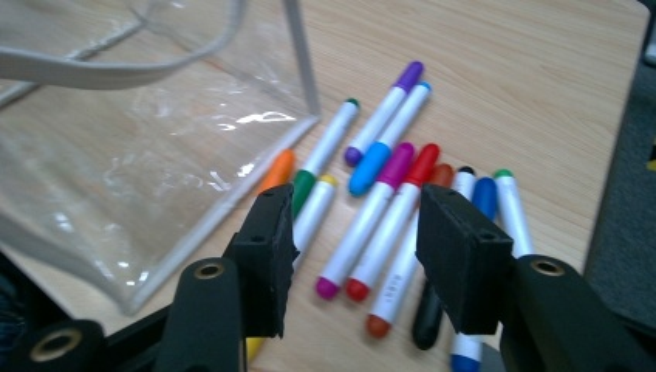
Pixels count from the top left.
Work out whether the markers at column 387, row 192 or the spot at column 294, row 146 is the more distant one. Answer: That's the spot at column 294, row 146.
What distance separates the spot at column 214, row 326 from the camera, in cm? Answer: 5.4 cm or so.
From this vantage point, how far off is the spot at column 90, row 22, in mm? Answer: The depth is 373 mm.
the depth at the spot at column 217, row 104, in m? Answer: Looks like 0.304 m.
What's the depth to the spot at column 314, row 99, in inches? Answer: The spot at column 314, row 99 sits about 11.0 in away.
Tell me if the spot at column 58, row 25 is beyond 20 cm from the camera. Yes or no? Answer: yes
